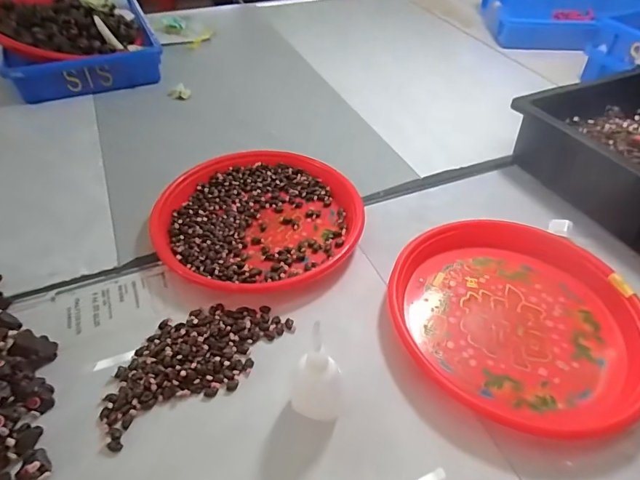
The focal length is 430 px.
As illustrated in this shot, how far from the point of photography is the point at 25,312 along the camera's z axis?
0.417 metres

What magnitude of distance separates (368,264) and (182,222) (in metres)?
0.221

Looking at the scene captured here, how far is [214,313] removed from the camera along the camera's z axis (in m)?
0.422

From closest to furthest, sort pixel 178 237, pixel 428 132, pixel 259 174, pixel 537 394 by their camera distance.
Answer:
pixel 537 394, pixel 178 237, pixel 259 174, pixel 428 132

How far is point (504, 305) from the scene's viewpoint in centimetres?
43.9

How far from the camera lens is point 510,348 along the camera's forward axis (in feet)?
1.332

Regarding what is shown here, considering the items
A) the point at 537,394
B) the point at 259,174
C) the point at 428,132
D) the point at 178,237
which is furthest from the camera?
the point at 428,132

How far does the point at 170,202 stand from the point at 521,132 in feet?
1.580

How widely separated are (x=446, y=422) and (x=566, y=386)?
116mm

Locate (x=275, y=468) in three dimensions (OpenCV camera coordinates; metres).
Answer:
(-0.035, 0.176, 0.331)

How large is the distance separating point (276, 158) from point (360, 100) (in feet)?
0.864

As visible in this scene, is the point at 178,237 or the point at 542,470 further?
the point at 178,237

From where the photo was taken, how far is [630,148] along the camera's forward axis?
0.546 m

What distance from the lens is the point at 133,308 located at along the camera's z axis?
0.425 meters

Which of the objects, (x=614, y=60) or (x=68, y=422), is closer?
(x=68, y=422)

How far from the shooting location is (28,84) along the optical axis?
65.7 cm

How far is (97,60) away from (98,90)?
49mm

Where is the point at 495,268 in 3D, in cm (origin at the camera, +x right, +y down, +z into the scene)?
(19.4, 3.1, 47.5)

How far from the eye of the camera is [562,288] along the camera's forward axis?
1.487 ft

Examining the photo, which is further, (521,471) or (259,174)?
(259,174)

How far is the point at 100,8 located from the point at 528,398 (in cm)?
85.8

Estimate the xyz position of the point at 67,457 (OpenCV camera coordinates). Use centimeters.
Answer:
(-19.2, 16.5, 32.6)

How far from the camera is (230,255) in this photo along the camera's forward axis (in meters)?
0.471
